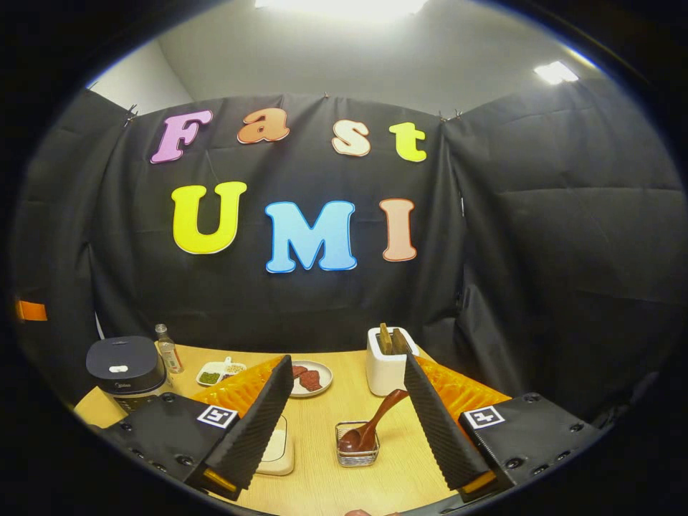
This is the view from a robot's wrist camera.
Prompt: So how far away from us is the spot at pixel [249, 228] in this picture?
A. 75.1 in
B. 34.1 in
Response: B.

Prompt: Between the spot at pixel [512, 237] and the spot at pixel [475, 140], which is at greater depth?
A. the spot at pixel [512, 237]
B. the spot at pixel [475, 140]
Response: B.

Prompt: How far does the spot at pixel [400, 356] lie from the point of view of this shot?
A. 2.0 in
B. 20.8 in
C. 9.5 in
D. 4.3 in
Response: B.

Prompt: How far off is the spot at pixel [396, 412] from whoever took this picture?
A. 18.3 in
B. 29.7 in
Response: A.

